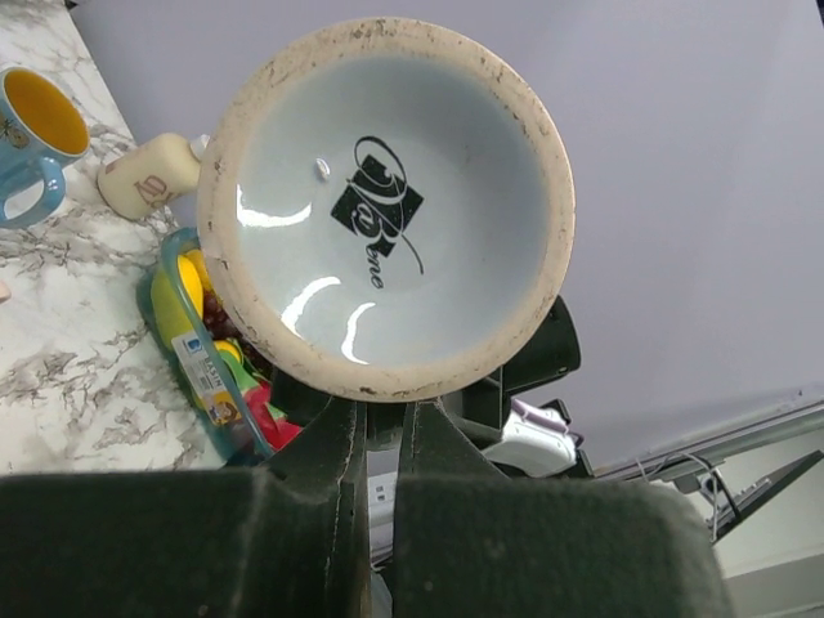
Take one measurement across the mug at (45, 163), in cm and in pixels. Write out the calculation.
Physical span ≈ 13.6 cm
Opposite edges: (45, 76), (45, 218)
Apparent span = 218 − 76 = 142 px
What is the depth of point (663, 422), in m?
0.821
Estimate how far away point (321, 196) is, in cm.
9.5
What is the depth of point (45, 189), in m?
0.449
